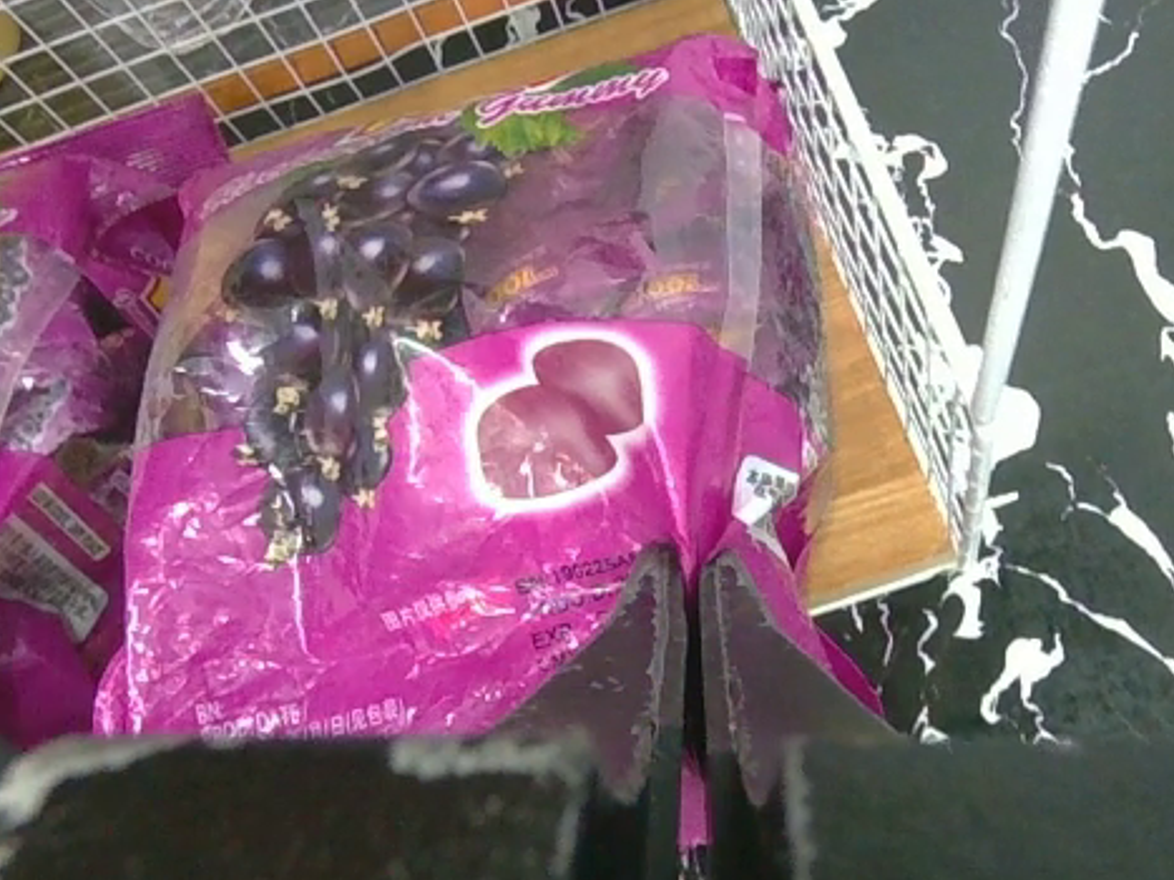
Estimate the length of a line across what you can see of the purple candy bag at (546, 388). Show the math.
Real size ≈ 10.9 cm
Endpoints: (139, 427), (820, 363)
Size in the image = √((820 - 139)² + (427 - 363)²) = 684 px
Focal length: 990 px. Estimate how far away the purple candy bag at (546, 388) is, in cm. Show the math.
Distance = focal length × real size / size in the image = 990 × 10.9 / 684 = 15.8 cm
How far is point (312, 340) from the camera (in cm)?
15.2
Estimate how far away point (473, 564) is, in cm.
13.8
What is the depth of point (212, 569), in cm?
14.5
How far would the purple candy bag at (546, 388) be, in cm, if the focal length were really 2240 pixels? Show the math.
Distance = focal length × real size / size in the image = 2240 × 10.9 / 684 = 35.7 cm
